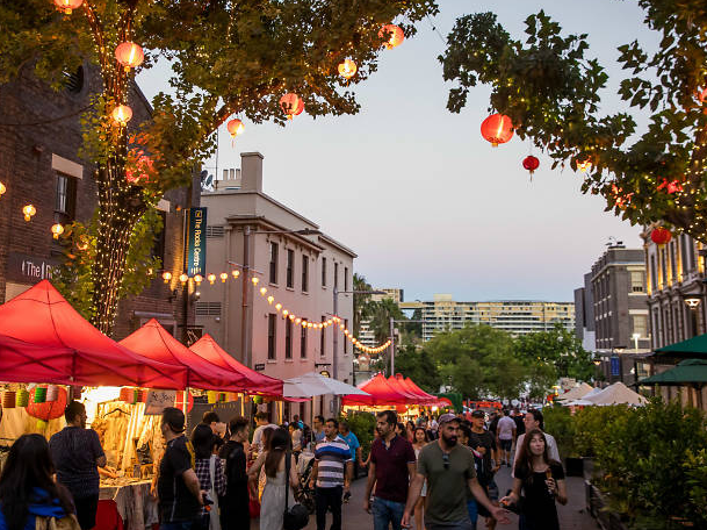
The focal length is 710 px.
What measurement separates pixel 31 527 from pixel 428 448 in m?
4.13

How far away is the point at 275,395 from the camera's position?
15125 mm

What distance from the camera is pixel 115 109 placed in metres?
11.9

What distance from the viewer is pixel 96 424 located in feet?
38.9

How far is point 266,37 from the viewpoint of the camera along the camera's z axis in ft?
40.4

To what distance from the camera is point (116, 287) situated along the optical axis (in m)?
12.7

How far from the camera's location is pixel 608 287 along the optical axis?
65511mm

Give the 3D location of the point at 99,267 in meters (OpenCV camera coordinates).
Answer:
(-4.52, 0.05, 12.56)

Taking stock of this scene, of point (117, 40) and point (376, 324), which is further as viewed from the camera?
point (376, 324)

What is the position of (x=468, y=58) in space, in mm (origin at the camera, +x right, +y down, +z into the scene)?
(1432, -2567, 8827)

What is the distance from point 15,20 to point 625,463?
12.3 meters

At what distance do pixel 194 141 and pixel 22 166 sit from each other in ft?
17.1

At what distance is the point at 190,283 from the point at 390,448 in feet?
47.3

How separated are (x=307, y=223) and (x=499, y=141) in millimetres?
29279

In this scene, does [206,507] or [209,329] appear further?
[209,329]

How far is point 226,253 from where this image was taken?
2995 cm

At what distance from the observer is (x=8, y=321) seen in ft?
29.9

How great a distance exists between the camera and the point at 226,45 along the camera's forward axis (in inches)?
525

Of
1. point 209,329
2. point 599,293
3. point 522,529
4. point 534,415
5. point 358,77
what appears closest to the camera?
point 522,529

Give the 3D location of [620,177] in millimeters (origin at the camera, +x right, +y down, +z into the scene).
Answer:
(3079, -1010, 8164)

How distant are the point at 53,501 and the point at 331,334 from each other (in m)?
36.1

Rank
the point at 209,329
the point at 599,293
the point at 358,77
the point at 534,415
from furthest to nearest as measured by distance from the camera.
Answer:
the point at 599,293 > the point at 209,329 > the point at 358,77 > the point at 534,415
